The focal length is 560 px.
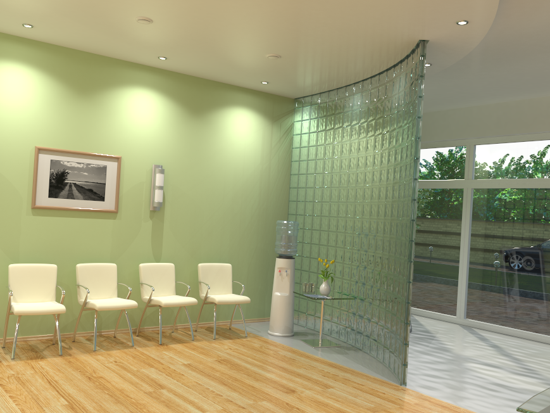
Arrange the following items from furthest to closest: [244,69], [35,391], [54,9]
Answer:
[244,69], [54,9], [35,391]

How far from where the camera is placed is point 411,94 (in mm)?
5783

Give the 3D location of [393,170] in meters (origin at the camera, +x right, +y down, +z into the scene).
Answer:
(1.32, -0.39, 6.20)

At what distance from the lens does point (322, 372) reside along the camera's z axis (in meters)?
5.69

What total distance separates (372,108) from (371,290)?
7.28ft

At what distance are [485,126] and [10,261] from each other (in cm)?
695

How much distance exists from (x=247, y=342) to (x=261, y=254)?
5.48 ft

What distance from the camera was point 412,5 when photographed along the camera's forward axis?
461 centimetres

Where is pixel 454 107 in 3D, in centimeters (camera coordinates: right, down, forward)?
(292, -161, 910)

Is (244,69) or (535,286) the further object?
(535,286)

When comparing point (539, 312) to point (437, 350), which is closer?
point (437, 350)

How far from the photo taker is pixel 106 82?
22.2ft

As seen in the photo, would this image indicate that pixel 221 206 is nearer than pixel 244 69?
No

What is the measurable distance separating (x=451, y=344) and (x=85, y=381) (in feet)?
15.5

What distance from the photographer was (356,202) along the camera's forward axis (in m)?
7.11

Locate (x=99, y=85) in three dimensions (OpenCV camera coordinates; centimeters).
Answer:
(-210, -144, 672)

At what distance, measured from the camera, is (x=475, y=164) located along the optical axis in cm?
899

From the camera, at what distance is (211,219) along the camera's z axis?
7.70m

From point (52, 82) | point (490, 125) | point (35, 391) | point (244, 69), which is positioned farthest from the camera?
point (490, 125)

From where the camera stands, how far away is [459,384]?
5565 millimetres

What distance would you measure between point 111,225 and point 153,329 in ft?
4.80

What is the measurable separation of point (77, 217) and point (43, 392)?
8.09ft

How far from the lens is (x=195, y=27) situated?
5510mm
